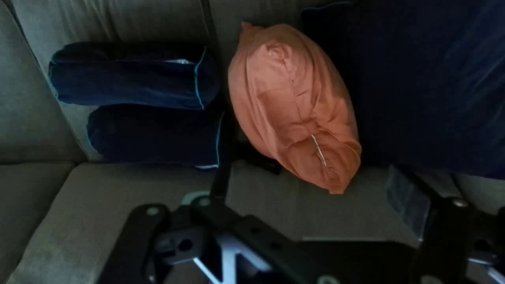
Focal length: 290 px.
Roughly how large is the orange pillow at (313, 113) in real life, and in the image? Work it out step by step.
Real size ~ 32.5 cm
Edge pixels: (232, 61), (358, 142)
Size in pixels = sqrt((358 - 232)**2 + (142 - 61)**2) = 150 px
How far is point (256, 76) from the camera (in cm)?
53.6
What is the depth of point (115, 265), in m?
0.082
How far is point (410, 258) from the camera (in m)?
0.087
